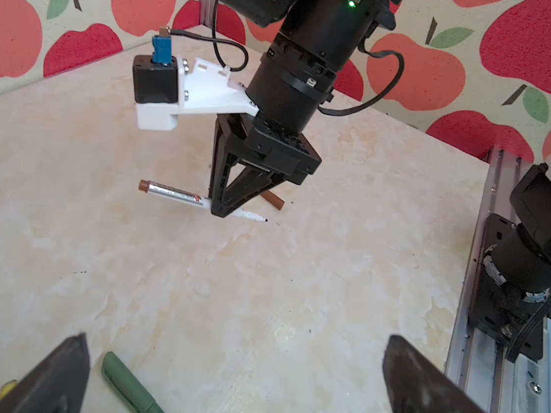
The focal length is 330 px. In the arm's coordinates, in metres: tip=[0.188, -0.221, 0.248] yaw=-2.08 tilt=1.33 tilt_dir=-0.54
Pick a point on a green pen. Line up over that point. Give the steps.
Green pen: pixel (118, 374)
Where the gripper would land: below the image
Error right in the image ≈ -0.074 m
Error up in the image ≈ 0.070 m
Image right, in the arm's axes = (cos(yaw), sin(yaw)) = (cos(-2.08), sin(-2.08)) = (-0.487, -0.873)
Image up, in the arm's axes = (-sin(yaw), cos(yaw)) = (0.873, -0.487)
Move = error right × image right + error up × image up = -0.074 × (-0.487, -0.873) + 0.070 × (0.873, -0.487) = (0.097, 0.031) m
Goal = tip + move = (0.188, -0.221) + (0.097, 0.031) = (0.285, -0.190) m
Distance to move = √(0.097² + 0.031²) = 0.102 m
Lined up before the move (within 0.02 m)? 0.102 ≥ 0.02, so no
